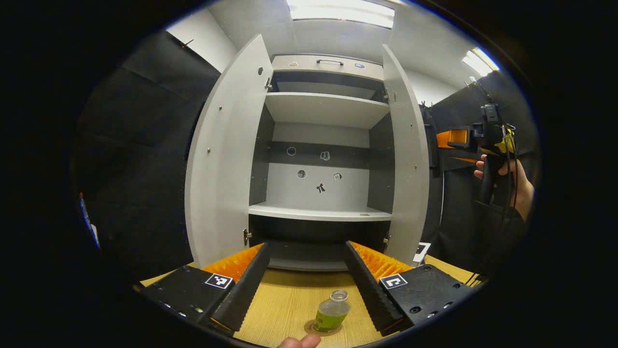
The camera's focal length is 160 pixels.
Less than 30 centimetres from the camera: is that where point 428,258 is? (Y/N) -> N.
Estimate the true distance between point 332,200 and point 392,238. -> Approximately 35.2 centimetres.
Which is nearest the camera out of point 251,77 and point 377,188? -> Point 251,77.
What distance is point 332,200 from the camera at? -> Approximately 70.2 centimetres.
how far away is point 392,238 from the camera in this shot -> Approximately 40.0 centimetres.
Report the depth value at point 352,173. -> Approximately 70.1 centimetres.
